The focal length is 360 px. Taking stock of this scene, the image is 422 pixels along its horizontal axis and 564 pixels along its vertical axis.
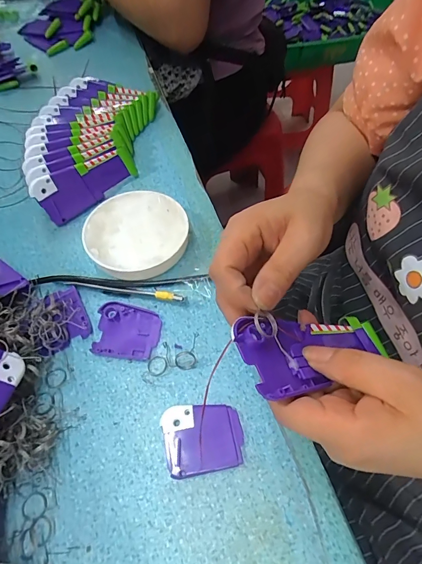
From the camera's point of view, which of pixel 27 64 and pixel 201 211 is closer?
pixel 201 211

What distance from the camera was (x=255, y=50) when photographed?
28.40 inches

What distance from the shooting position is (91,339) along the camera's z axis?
334 mm

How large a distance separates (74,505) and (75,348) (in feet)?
0.41

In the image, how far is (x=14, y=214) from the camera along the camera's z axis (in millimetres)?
411

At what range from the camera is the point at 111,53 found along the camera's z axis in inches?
24.40

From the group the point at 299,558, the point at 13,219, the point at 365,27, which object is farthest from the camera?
the point at 365,27

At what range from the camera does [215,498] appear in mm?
265

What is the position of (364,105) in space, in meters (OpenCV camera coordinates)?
(0.143, -0.164, 0.330)

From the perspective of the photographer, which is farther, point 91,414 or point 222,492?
point 91,414

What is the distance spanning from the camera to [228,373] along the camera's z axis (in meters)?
0.31

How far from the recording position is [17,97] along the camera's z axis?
0.54m

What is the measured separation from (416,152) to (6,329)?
341 mm

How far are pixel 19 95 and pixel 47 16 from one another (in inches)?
8.34

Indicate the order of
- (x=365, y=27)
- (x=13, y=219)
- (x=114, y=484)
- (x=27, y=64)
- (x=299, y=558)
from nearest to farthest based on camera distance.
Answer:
1. (x=299, y=558)
2. (x=114, y=484)
3. (x=13, y=219)
4. (x=27, y=64)
5. (x=365, y=27)

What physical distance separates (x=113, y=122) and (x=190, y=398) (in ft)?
1.15

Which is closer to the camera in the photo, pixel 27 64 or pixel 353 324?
pixel 353 324

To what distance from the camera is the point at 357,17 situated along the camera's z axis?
113.9cm

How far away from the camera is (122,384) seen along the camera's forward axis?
31.2cm

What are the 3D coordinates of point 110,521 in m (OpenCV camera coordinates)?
(-0.074, 0.174, 0.260)

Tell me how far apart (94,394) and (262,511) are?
0.531 feet

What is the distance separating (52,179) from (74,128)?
0.303 ft

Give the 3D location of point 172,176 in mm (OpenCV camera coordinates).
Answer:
(-48, -132, 444)
